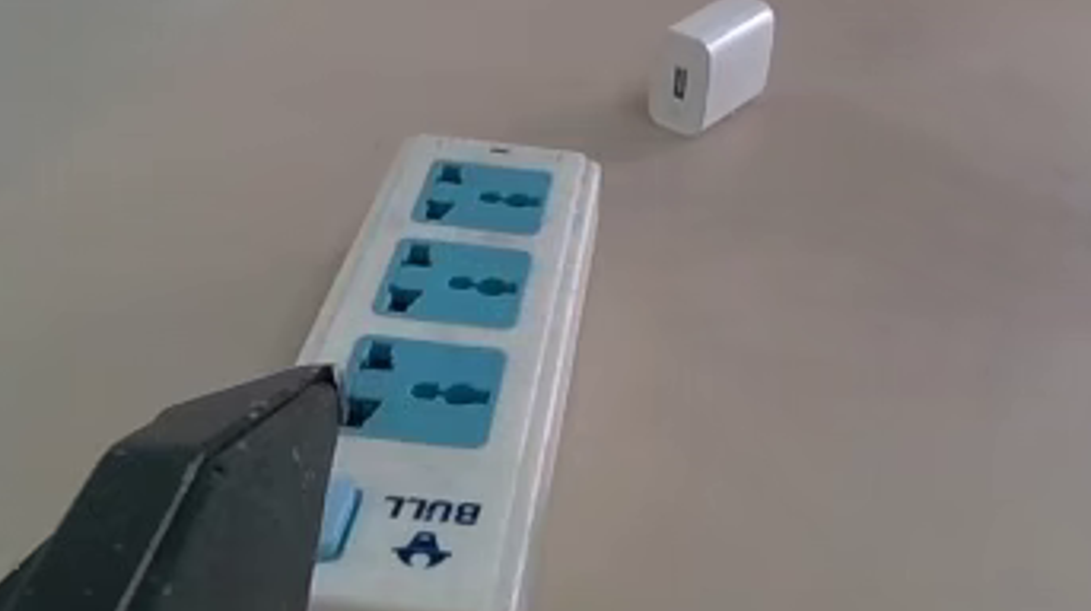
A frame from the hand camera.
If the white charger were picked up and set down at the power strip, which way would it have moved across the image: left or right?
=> left
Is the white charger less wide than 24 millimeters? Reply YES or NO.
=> NO
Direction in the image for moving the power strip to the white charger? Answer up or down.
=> up
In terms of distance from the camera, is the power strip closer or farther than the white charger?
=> closer
